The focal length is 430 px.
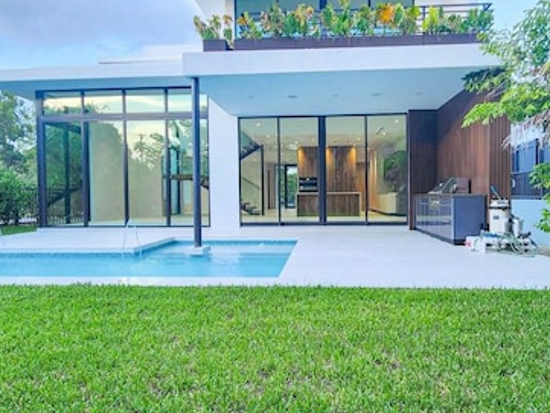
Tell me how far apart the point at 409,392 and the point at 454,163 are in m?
8.02

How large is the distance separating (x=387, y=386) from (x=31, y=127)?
2913cm

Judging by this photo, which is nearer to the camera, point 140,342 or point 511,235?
point 140,342

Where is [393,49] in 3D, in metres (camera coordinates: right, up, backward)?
(1.94, 2.55, -6.81)

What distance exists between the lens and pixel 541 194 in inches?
271

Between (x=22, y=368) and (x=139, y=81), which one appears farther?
(x=139, y=81)

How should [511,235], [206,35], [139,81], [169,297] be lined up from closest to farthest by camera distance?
[169,297] → [511,235] → [206,35] → [139,81]

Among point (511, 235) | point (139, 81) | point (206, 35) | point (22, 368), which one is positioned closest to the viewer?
point (22, 368)

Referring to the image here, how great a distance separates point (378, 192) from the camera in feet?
38.4

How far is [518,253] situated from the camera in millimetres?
6435

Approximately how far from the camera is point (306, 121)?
11.6 metres

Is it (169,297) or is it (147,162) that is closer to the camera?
(169,297)

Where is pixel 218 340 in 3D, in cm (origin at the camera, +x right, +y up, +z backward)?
(-36, -88, -284)

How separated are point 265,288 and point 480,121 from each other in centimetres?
536

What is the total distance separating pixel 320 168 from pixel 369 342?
355 inches

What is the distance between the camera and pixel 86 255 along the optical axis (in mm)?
7721

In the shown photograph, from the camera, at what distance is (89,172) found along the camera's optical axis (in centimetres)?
1189

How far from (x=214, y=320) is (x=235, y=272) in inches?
105

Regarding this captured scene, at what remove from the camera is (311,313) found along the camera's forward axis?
3.41 meters

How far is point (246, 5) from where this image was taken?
11252 millimetres

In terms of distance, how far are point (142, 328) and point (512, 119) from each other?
5135 millimetres

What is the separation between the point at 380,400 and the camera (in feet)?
6.46

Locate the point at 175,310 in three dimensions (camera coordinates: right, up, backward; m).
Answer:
(-0.81, -0.86, -3.60)
